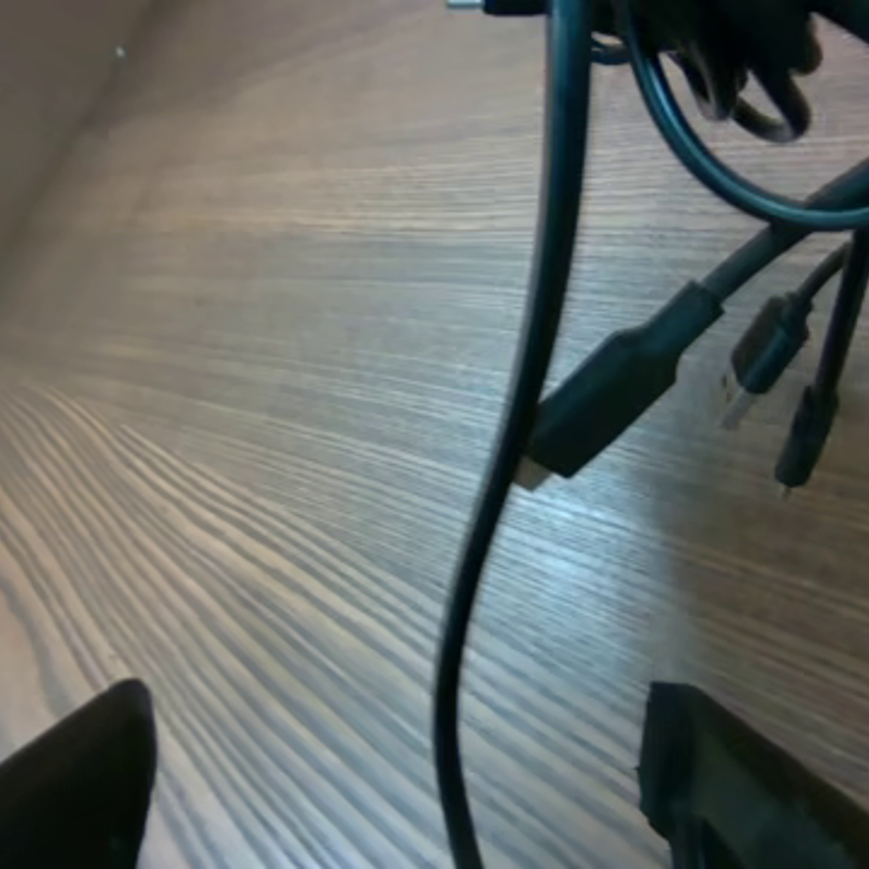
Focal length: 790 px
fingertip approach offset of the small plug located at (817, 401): 3.7 in
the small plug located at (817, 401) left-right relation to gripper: right
